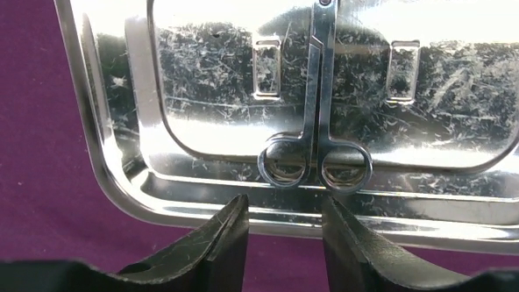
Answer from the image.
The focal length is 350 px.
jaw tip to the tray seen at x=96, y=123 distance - 113 mm.
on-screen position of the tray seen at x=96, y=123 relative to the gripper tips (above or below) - Above.
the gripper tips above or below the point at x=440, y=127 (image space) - Below.
